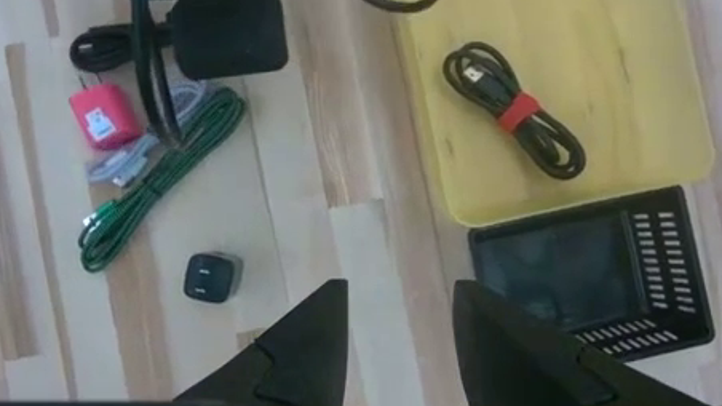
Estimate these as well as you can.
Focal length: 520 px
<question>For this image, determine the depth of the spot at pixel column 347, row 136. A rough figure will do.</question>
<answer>About 40 centimetres.</answer>
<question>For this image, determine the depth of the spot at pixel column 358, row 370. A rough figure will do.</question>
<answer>About 40 centimetres.</answer>
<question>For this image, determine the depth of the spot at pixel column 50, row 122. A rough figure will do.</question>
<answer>About 39 centimetres.</answer>
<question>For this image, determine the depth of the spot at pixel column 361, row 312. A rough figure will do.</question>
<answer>About 40 centimetres.</answer>
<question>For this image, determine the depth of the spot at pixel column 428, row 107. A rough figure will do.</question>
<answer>About 41 centimetres.</answer>
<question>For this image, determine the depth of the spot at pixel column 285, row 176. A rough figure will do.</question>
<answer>About 40 centimetres.</answer>
